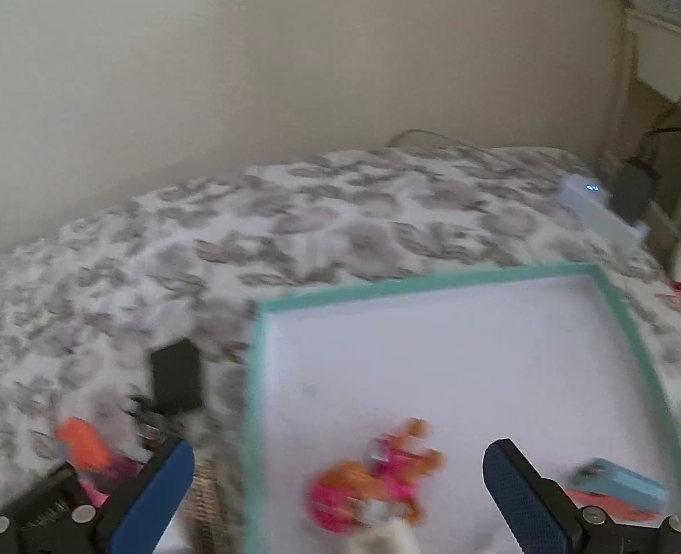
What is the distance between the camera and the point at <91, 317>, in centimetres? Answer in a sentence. The depth is 32.7 cm.
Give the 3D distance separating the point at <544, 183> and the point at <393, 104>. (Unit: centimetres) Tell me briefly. About 23.2 cm, straight-line.
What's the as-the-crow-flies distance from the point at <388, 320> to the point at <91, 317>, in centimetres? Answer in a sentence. That's roughly 32.6 cm.
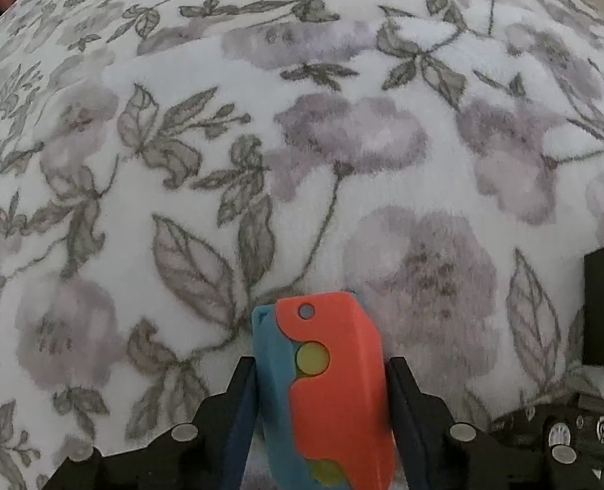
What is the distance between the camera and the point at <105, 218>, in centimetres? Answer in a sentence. The depth is 15.2 cm.
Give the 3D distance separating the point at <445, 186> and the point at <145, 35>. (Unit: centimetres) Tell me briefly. About 22.0 cm, straight-line.
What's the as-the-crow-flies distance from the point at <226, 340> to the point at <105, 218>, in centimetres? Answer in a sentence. That's roughly 8.6 cm.
